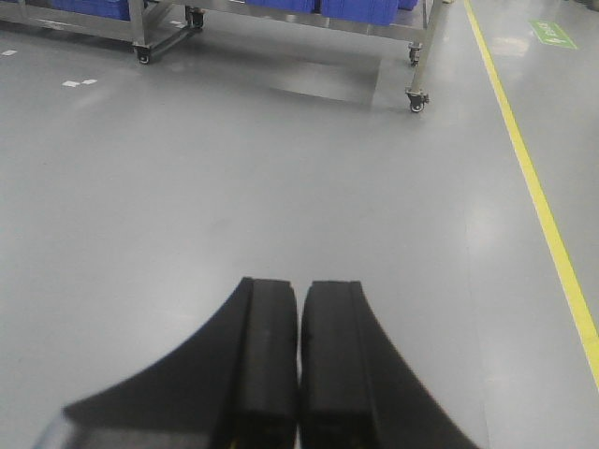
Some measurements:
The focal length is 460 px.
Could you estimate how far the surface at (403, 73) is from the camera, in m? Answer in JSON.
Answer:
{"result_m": 2.579}
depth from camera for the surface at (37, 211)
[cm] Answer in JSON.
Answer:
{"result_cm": 142.9}
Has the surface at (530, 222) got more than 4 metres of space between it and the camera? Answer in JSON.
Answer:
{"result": false}
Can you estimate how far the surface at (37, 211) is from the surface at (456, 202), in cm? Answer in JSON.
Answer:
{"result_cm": 140.5}
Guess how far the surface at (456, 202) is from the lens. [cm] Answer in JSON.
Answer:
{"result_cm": 169.1}
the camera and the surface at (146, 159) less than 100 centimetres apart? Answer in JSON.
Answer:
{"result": false}
